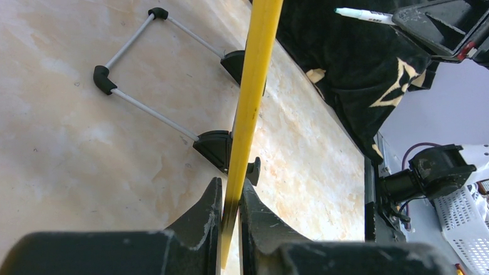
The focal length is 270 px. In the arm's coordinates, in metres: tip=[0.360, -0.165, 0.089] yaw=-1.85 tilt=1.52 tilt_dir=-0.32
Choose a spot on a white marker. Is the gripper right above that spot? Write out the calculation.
White marker: at (367, 15)
Spot straight below the gripper: (162, 227)
Error right in the image: about 0.141 m
Error up in the image: about 0.238 m
Image right, in the arm's axes = (cos(yaw), sin(yaw)) = (cos(-1.85), sin(-1.85)) = (-0.276, -0.961)
Image up, in the arm's axes = (-sin(yaw), cos(yaw)) = (0.961, -0.276)
Move = error right * image right + error up * image up = 0.141 * (-0.276, -0.961) + 0.238 * (0.961, -0.276) = (0.190, -0.201) m
New position = tip + move = (0.360, -0.165) + (0.190, -0.201) = (0.550, -0.366) m
Length of the move = sqrt(0.190^2 + (-0.201)^2) = 0.277 m
Lined up (within 0.02 m)? 0.277 >= 0.02, so no
